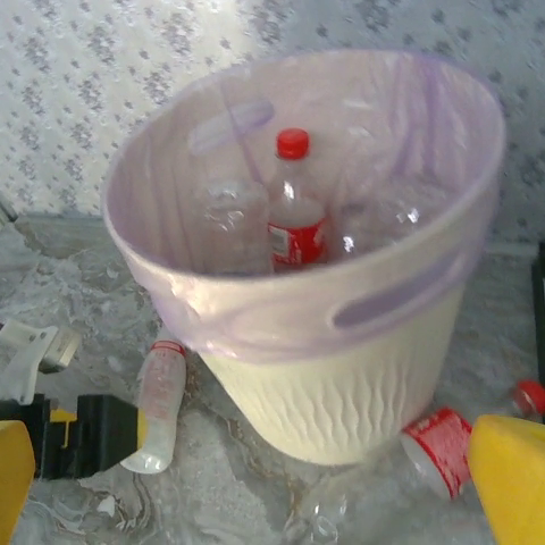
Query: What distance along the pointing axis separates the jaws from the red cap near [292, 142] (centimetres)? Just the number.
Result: 34
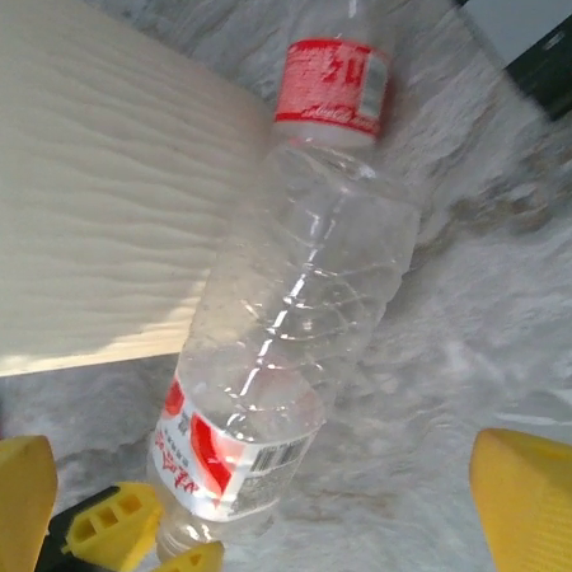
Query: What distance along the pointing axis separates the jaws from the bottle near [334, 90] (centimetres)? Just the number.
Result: 21
